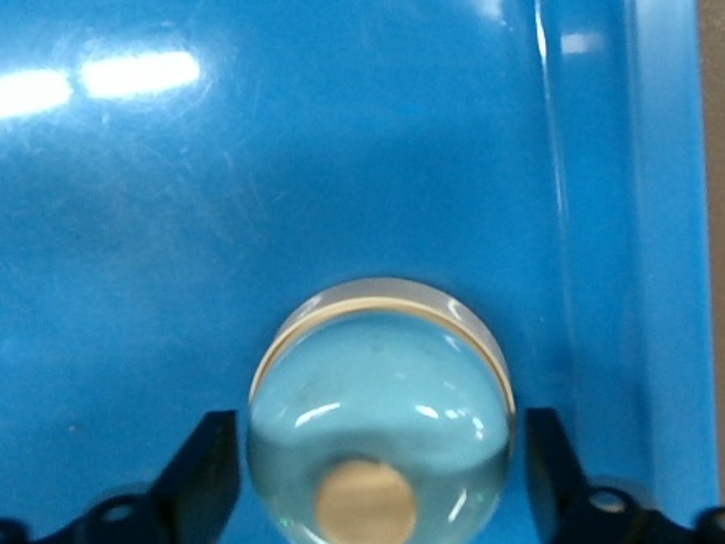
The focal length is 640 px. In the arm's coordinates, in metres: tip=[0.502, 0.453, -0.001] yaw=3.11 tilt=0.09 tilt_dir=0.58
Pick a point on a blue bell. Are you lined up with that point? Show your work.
Blue bell: pixel (381, 422)
Going straight down, the gripper lands at: (380, 432)
Error right in the image ≈ 0.004 m
Error up in the image ≈ 0.020 m
Image right, in the arm's axes = (cos(yaw), sin(yaw)) = (cos(3.11), sin(3.11)) = (-1.000, 0.032)
Image up, in the arm's axes = (-sin(yaw), cos(yaw)) = (-0.032, -1.000)
Move = error right × image right + error up × image up = 0.004 × (-1.000, 0.032) + 0.020 × (-0.032, -1.000) = (-0.005, -0.020) m
Target = tip + move = (0.502, 0.453) + (-0.005, -0.020) = (0.497, 0.433) m
Distance to move = √((-0.005)² + (-0.020)²) = 0.021 m
Lined up (within 0.02 m)? 0.021 ≥ 0.02, so no
